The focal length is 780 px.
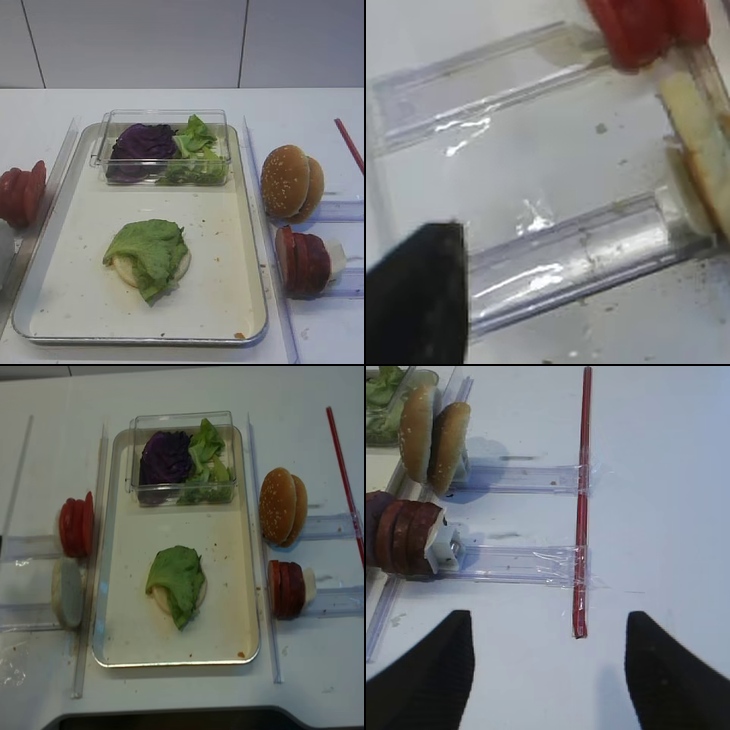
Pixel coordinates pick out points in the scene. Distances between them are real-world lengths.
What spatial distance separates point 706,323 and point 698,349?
0.011 meters

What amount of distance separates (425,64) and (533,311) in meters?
0.139

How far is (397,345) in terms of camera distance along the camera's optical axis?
9.6 centimetres

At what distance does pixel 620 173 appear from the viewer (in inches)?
14.91

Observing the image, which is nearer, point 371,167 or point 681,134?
point 681,134

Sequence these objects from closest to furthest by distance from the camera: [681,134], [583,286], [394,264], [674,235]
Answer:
[394,264] → [681,134] → [674,235] → [583,286]

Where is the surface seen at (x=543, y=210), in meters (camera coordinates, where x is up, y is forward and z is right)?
(-0.013, 0.382, -0.002)

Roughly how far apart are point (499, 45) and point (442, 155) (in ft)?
0.210

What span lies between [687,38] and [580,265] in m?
0.117

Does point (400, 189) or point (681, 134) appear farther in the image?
point (400, 189)

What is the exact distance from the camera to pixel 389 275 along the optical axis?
102 millimetres

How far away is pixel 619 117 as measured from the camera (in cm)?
38.6

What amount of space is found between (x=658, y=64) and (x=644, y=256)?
0.316ft

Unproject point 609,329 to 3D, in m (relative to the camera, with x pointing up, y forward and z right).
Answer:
(-0.066, 0.364, 0.028)

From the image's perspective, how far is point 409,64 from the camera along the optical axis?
0.415 meters

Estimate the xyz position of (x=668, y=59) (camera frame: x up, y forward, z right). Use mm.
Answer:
(61, 387, 60)

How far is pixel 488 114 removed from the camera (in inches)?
15.75

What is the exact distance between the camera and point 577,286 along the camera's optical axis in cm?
37.1

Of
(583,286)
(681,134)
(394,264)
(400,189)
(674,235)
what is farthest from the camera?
(400,189)

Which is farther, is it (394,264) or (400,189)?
(400,189)

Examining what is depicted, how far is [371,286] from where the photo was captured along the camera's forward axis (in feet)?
0.328

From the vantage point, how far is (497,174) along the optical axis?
39.1cm

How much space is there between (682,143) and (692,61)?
10.3 cm
